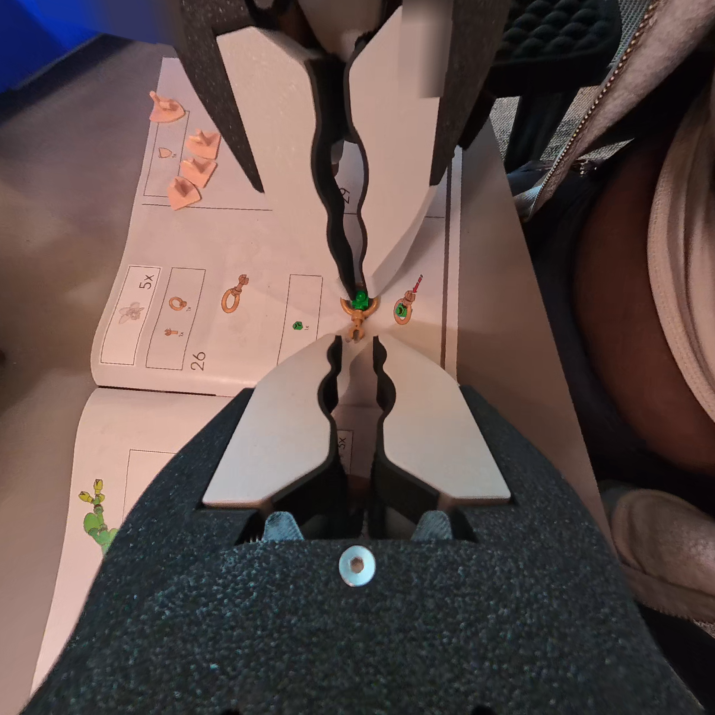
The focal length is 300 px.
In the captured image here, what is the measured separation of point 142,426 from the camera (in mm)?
145

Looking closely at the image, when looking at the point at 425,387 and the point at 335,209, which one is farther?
the point at 335,209

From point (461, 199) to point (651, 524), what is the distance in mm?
203

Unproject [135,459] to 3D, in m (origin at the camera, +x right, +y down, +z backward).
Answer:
(-0.106, 0.048, -0.143)

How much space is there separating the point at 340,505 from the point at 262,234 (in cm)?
14.1

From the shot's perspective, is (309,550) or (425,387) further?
(425,387)

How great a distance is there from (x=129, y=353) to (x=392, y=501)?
0.15 metres

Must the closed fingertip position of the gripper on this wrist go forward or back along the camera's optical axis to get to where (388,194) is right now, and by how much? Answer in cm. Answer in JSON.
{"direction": "back", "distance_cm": 4.0}

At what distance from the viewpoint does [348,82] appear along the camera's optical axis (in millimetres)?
86

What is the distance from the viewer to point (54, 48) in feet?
0.53

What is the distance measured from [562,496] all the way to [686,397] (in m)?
0.15

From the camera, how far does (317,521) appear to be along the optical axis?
13.6 centimetres

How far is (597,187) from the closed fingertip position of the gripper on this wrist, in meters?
0.21

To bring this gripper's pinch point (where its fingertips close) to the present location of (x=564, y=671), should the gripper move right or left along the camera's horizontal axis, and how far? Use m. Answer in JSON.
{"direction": "right", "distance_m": 0.027}

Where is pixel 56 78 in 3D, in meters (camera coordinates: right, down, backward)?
(-0.179, -0.166, -0.178)

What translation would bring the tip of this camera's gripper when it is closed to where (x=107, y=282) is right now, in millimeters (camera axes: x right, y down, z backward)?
(-132, -31, -14)

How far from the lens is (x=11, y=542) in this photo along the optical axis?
13.9 cm

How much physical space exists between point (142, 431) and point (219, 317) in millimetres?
66

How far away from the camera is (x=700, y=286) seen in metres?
0.14

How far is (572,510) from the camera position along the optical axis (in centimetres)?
6.1

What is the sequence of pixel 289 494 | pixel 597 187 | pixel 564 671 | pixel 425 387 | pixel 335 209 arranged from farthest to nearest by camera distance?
pixel 597 187
pixel 335 209
pixel 425 387
pixel 289 494
pixel 564 671

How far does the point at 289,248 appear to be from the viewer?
6.18 inches

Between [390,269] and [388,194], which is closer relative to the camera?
[388,194]

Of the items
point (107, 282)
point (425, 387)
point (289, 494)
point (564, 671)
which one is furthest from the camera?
point (107, 282)

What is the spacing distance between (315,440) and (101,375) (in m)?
0.14

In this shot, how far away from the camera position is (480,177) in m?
0.16

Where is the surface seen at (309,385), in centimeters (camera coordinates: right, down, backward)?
(-1.5, 0.9, -9.6)
